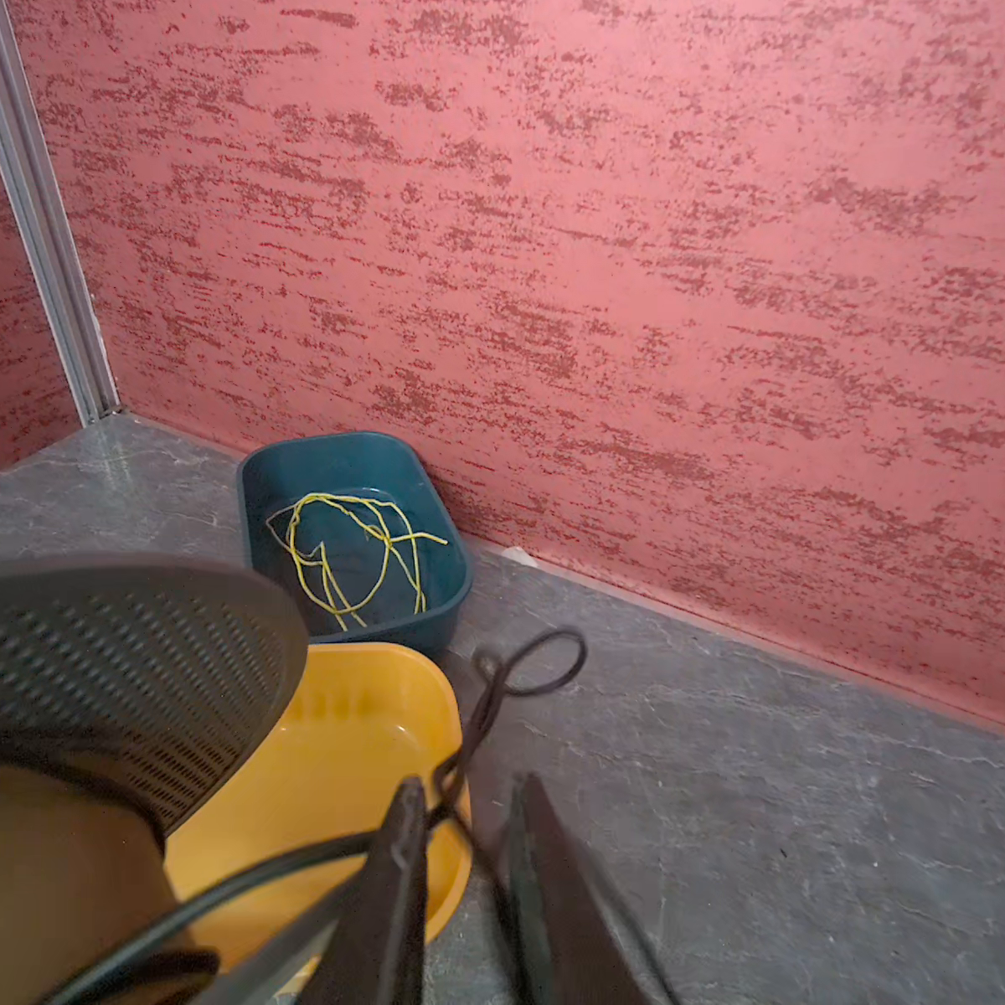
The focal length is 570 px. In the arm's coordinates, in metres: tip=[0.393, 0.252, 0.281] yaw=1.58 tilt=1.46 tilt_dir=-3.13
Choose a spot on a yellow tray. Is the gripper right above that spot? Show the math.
Yellow tray: pixel (366, 727)
Where the gripper would land: below the picture
Offset right in the picture ≈ -0.048 m
Offset up in the picture ≈ 0.190 m
Picture right, in the arm's axes = (cos(yaw), sin(yaw)) = (cos(1.58), sin(1.58)) = (-0.009, 1.000)
Picture up, in the arm's axes = (-sin(yaw), cos(yaw)) = (-1.000, -0.009)
Move = offset right × picture right + offset up × picture up = -0.048 × (-0.009, 1.000) + 0.190 × (-1.000, -0.009) = (-0.190, -0.050) m
New position = tip + move = (0.393, 0.252) + (-0.190, -0.050) = (0.203, 0.202) m
Distance to move = √((-0.190)² + (-0.050)²) = 0.196 m
Lined up (within 0.02 m)? 0.196 ≥ 0.02, so no
